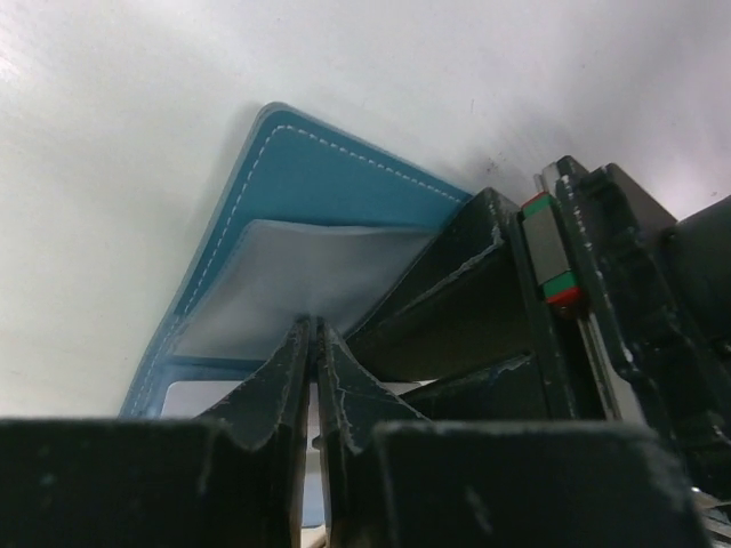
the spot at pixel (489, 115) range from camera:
15 centimetres.
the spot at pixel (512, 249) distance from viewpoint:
12 centimetres.
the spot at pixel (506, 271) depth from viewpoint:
13 centimetres.
